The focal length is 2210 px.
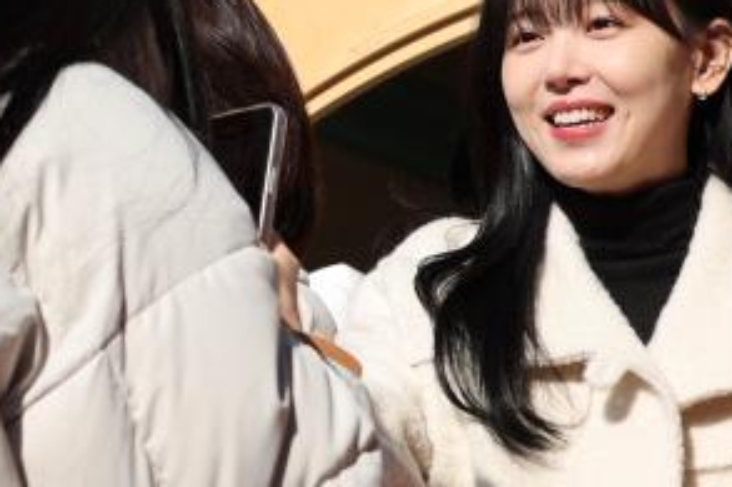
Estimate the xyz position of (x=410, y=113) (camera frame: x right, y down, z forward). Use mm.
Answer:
(201, -579, 9858)

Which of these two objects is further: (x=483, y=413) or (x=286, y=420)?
(x=483, y=413)

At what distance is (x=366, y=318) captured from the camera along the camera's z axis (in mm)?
2195

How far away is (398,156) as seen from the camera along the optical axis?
32.4ft

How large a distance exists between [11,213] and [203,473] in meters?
0.21

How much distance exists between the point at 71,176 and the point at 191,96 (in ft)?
0.80

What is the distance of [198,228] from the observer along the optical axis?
56.7 inches

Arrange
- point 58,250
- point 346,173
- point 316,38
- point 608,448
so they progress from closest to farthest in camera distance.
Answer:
1. point 58,250
2. point 608,448
3. point 316,38
4. point 346,173

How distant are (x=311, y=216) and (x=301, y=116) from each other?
0.13m

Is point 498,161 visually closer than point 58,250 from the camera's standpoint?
No

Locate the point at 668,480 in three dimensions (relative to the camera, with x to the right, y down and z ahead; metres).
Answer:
(0.27, 0.21, 1.98)

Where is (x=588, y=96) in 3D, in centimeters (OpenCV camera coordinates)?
(21, -14, 212)

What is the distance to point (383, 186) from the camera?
982cm

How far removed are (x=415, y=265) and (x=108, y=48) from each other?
0.71 meters

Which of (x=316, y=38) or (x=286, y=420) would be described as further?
(x=316, y=38)

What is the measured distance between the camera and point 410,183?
9.95 m

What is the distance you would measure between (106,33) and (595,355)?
0.68 meters

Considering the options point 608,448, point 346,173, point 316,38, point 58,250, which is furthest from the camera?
point 346,173

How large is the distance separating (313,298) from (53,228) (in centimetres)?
92

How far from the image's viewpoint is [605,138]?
213 cm

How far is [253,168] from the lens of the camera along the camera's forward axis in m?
1.84

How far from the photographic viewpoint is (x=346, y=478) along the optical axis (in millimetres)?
1454

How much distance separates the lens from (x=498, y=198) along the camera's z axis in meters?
2.24
